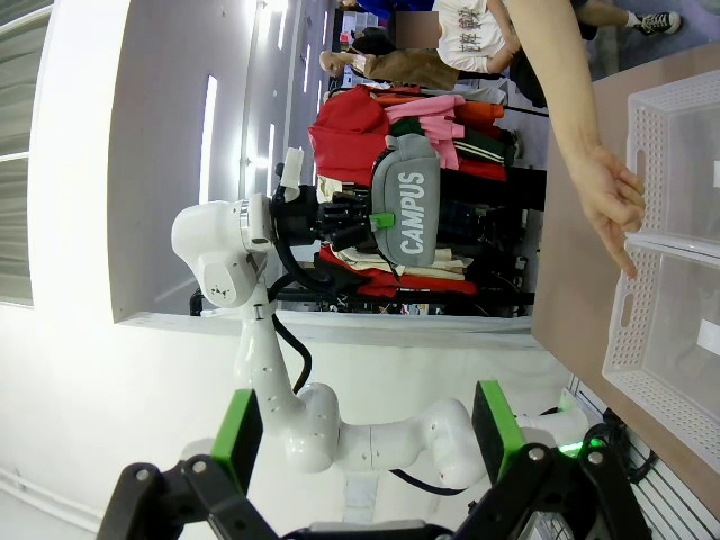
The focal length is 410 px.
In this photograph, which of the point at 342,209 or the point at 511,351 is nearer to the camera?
the point at 342,209

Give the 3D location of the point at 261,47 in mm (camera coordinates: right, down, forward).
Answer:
(-1049, -2424, 3756)

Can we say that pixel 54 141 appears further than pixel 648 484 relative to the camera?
Yes

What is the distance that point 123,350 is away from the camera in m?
1.845

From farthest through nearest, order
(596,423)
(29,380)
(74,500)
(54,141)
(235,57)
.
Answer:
(235,57), (74,500), (29,380), (54,141), (596,423)

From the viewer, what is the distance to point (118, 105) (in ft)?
5.495

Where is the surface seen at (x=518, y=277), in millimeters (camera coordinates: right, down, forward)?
(1220, 3, 3005)

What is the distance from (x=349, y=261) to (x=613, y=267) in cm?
135.5

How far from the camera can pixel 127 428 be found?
6.309 feet

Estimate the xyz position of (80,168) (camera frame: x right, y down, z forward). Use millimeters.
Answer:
(-1418, -550, 1668)

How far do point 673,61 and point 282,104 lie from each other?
16.694 ft

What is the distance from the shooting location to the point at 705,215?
39.6 centimetres

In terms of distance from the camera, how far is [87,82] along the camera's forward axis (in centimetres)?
158.7

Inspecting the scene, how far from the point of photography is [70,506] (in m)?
2.002

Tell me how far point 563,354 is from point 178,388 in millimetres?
1795

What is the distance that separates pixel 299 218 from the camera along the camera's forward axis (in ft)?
1.915

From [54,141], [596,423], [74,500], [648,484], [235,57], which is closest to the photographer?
[648,484]

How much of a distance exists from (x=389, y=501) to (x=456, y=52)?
2.531 meters

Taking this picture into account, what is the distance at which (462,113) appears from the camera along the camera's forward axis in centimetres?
174.5

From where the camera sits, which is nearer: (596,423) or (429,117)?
(596,423)

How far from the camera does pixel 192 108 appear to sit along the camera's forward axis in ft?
8.423

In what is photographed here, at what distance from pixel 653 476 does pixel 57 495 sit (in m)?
3.293

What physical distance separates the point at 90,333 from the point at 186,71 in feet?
5.889
